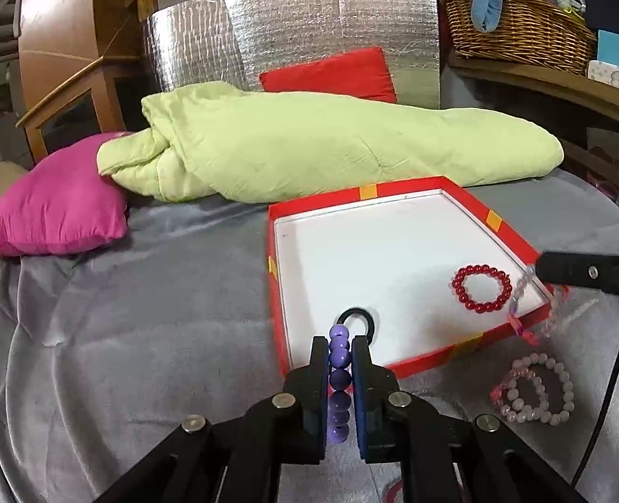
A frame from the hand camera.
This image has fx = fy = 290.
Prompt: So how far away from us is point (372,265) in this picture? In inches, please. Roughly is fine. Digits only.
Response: 12

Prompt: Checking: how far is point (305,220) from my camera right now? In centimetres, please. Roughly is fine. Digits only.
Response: 40

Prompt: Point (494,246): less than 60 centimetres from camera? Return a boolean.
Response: True

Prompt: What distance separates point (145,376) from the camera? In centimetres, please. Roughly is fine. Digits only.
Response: 23

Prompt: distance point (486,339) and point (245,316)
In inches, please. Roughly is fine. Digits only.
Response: 9

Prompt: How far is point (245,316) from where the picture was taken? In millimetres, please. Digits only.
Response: 281

